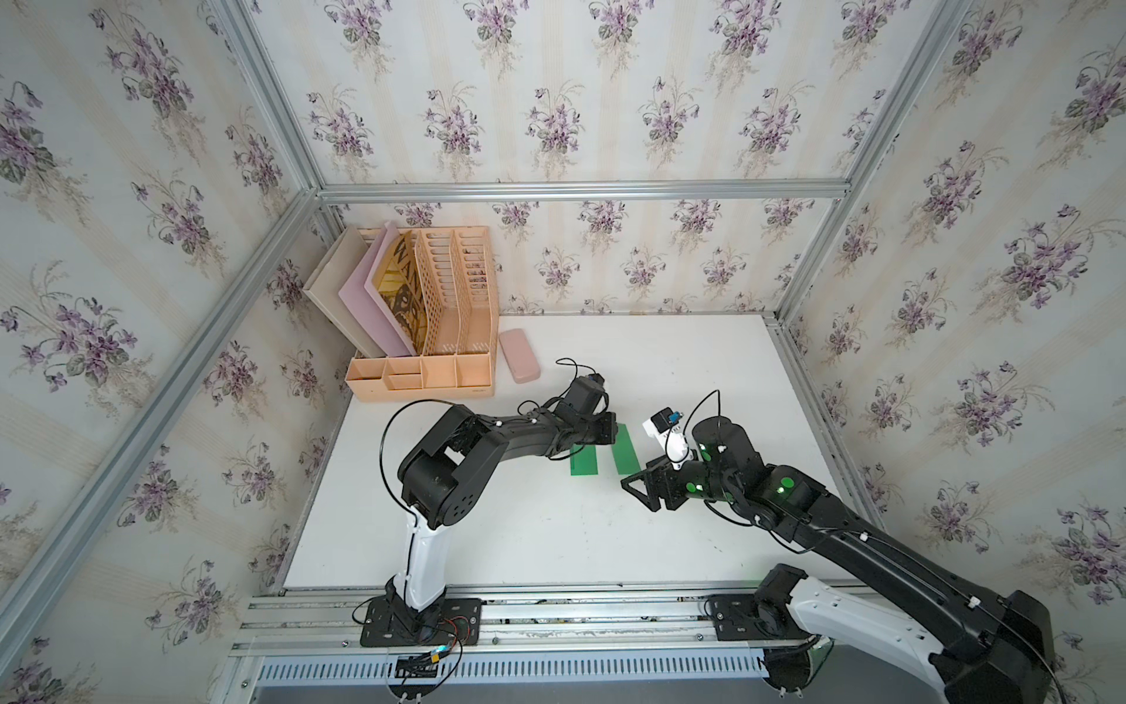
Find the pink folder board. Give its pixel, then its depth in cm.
(360, 287), 86.9 cm
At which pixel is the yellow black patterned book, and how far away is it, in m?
(398, 281), 1.000 m
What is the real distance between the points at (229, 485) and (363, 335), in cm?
37.0
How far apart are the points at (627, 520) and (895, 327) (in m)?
0.686
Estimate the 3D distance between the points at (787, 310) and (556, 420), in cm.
86.1
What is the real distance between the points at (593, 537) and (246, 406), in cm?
69.7
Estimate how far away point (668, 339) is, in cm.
117.9
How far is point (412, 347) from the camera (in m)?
1.030
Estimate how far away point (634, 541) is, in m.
0.843
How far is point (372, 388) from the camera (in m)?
1.001
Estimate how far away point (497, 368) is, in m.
1.118
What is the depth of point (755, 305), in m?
1.270
